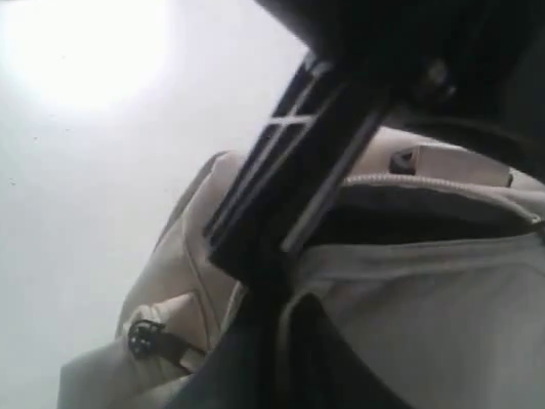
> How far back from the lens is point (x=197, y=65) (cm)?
59
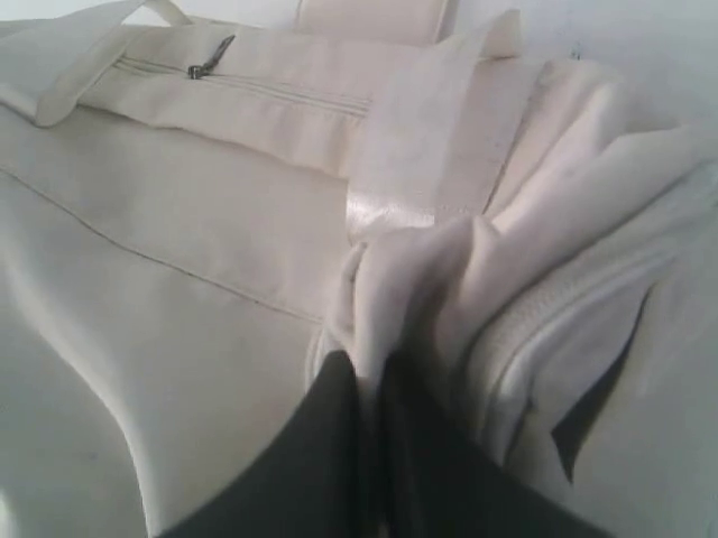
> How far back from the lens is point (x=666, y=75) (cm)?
29
